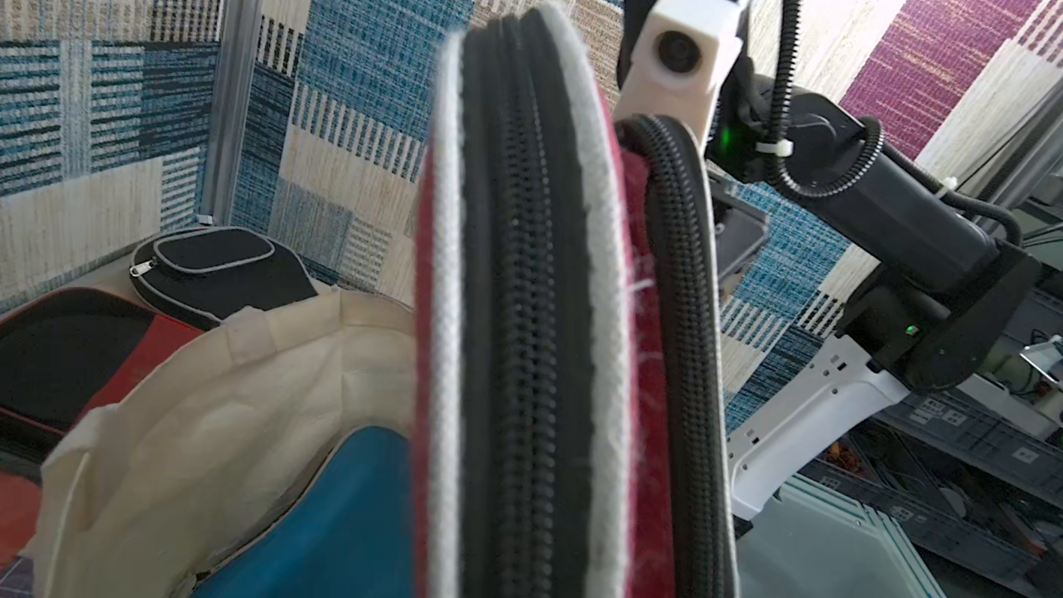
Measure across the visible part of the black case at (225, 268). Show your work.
Actual size ≈ 19.4 cm
Edge pixels: (140, 295), (291, 249)
Apparent size = √((291 − 140)² + (295 − 249)²) = 158 px
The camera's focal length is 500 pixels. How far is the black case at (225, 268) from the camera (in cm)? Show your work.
Distance = focal length × actual size ÷ apparent size = 500 × 19.4 ÷ 158 = 61.4 cm
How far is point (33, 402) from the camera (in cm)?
42.2
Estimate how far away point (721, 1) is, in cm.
20.1
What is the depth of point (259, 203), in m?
0.80
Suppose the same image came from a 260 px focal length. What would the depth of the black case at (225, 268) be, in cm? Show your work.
Distance = focal length × actual size ÷ apparent size = 260 × 19.4 ÷ 158 = 31.9 cm
